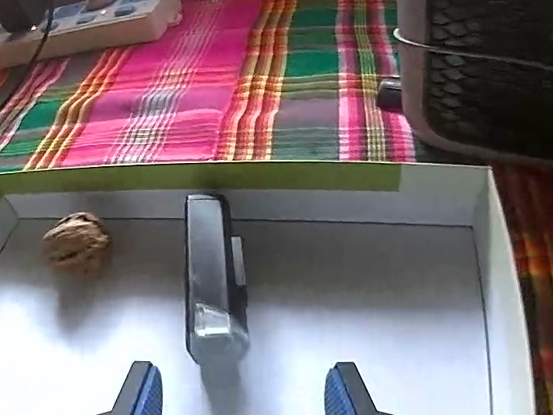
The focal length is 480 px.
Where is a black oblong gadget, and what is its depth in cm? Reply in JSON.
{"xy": [213, 275], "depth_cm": 17.1}
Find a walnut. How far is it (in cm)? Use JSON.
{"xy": [76, 239], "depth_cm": 20.4}
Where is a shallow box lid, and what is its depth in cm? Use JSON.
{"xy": [497, 275], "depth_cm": 15.5}
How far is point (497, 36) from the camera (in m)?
0.162
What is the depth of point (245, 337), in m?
0.164
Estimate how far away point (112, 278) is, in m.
0.213
